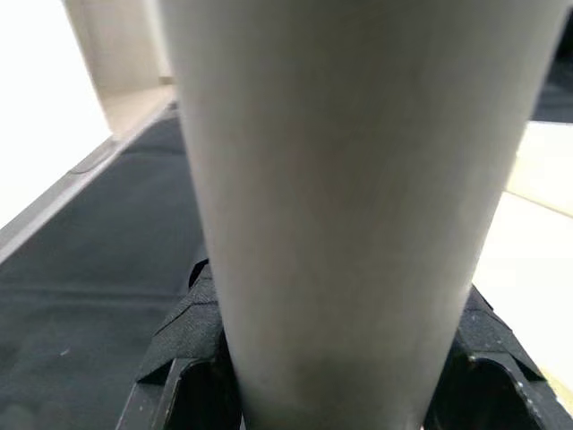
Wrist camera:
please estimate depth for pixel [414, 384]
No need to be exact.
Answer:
~6 cm
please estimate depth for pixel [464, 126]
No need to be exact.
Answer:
~4 cm
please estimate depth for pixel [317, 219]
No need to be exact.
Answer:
~5 cm
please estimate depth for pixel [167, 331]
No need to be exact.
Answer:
~7 cm
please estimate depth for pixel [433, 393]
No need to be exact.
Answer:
~6 cm
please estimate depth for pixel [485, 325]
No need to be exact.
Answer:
~6 cm
